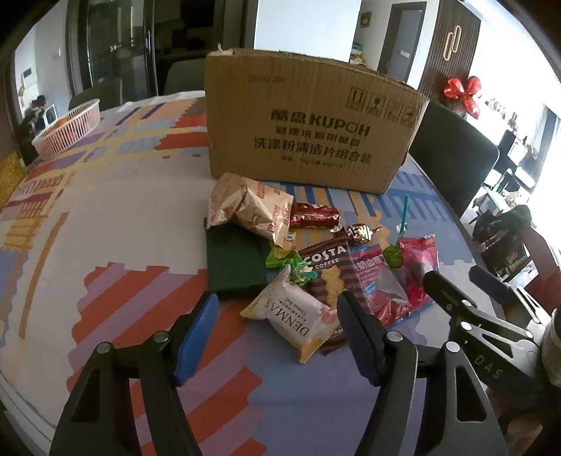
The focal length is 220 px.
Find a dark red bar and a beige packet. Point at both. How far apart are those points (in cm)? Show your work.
Dark red bar: pixel (314, 216), depth ≈ 20.9 cm
Beige packet: pixel (251, 207), depth ≈ 17.7 cm
Gap in the image plane ≈ 5.8 cm
Depth gap = 20.9 - 17.7 = 3.2 cm
Distance = √(gap in the image plane² + depth gap²) = √(5.8² + 3.2²) = 6.6 cm
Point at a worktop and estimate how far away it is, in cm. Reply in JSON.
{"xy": [116, 218], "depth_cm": 20.4}
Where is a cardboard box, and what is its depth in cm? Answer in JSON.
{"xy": [309, 123], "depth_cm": 19.2}
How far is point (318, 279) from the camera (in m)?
0.174
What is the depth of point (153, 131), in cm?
34.4
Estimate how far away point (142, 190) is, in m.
0.234
